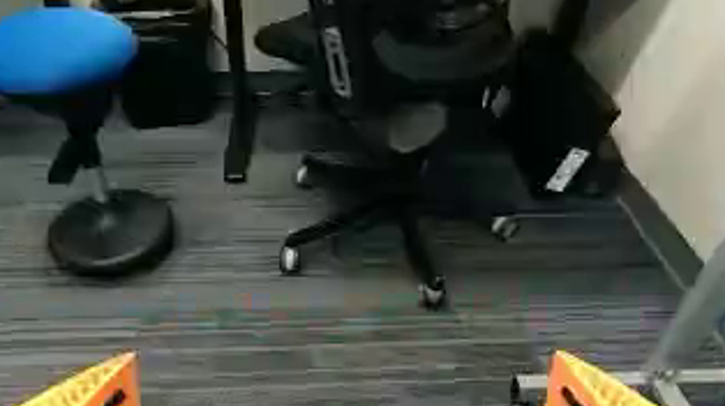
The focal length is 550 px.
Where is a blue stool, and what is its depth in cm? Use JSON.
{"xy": [58, 58], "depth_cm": 104.2}
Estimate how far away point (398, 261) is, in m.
1.471
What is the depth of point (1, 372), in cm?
119.1
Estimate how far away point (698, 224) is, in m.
1.355
